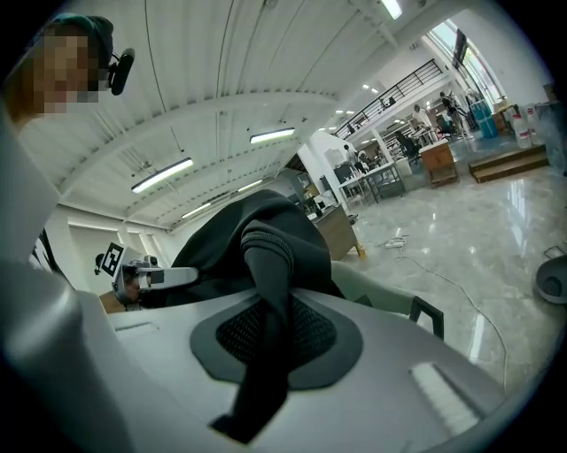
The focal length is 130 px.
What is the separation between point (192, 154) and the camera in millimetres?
2262

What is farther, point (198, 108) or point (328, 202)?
point (328, 202)

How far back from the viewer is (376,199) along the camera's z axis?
2847mm

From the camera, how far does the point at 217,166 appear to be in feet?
10.485

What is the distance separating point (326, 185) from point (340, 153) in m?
1.816

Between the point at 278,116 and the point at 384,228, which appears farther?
the point at 278,116

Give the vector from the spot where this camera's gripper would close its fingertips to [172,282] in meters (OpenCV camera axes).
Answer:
(-0.138, 0.029, 0.038)

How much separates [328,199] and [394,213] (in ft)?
7.489

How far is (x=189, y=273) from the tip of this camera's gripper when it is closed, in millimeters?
135

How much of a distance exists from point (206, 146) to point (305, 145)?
11.794ft

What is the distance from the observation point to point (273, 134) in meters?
2.615

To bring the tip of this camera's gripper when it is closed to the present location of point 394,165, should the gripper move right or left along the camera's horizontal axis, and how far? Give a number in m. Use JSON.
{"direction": "right", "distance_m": 2.546}

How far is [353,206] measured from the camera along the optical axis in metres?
3.731

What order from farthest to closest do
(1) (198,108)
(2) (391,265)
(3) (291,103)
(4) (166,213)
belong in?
(4) (166,213) > (3) (291,103) > (1) (198,108) > (2) (391,265)

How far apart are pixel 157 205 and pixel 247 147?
3.050 metres

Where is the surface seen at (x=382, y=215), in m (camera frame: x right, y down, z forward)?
(1.913, -0.132, 2.159)

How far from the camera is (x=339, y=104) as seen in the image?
8.587 feet

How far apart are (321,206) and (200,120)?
377.0 centimetres

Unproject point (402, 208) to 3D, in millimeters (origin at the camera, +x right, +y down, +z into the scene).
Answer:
(2169, -250, 1886)

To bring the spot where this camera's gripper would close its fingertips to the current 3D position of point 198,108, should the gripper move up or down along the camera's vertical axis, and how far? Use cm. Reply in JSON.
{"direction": "up", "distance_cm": 156.9}

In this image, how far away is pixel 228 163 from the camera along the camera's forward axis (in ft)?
10.853

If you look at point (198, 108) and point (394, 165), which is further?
point (394, 165)

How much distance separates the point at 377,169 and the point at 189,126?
3.715 meters

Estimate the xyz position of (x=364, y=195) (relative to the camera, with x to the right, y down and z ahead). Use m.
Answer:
(2.172, -0.705, 3.086)

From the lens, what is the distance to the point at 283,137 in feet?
11.851

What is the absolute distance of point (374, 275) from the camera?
1156 mm

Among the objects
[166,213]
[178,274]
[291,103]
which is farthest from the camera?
[166,213]
